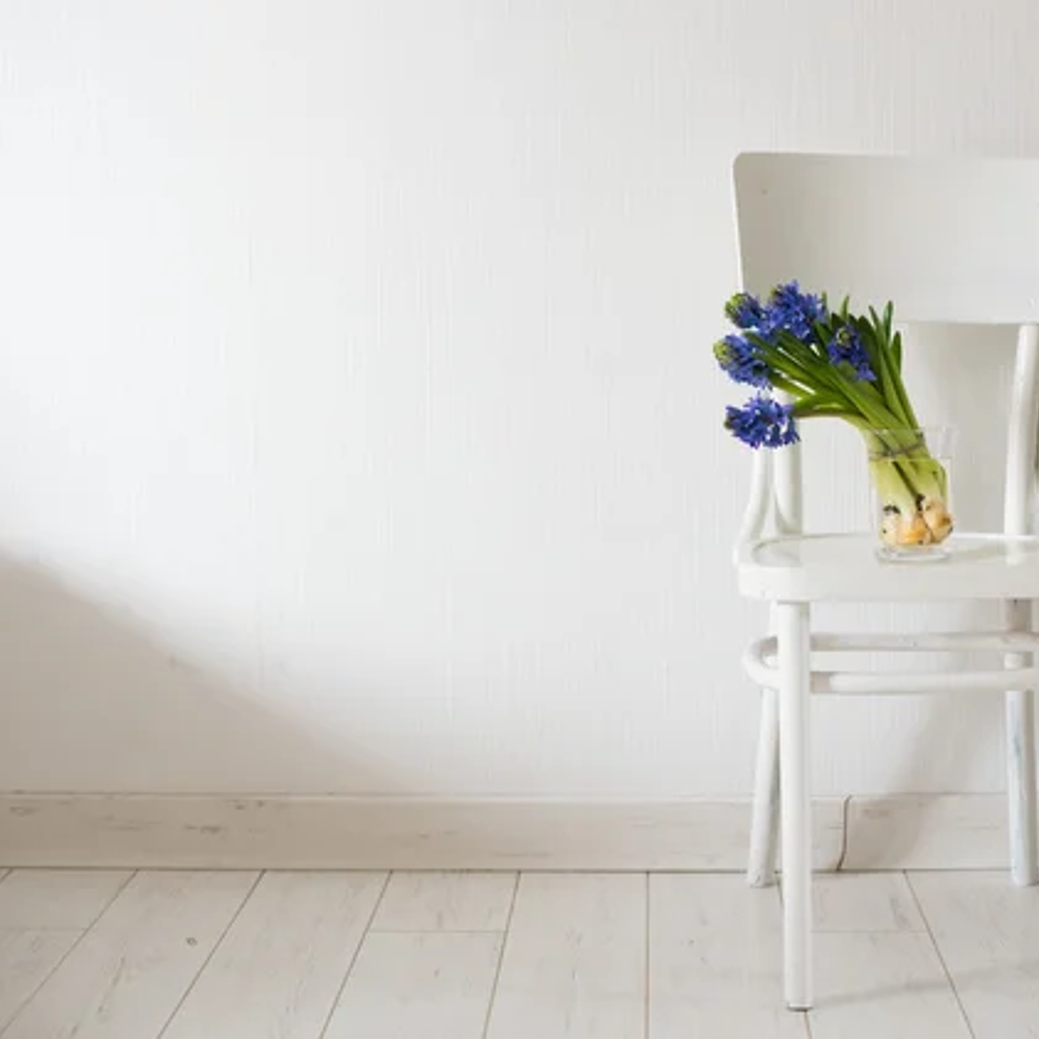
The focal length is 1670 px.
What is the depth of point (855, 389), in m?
1.467
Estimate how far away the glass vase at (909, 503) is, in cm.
146.7
